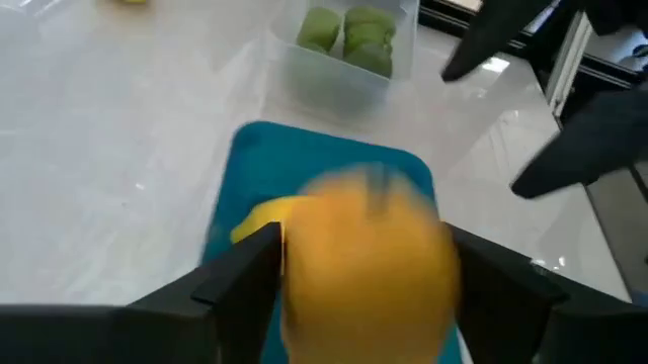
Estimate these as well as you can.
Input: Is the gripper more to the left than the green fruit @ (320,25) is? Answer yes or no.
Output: No.
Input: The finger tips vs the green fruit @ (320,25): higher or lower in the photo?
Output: Lower.
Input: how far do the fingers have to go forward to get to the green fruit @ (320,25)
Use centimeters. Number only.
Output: 29.8
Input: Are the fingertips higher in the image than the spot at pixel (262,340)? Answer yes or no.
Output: Yes.
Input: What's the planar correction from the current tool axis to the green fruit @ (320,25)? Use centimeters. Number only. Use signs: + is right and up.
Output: [-1.8, 9.8]
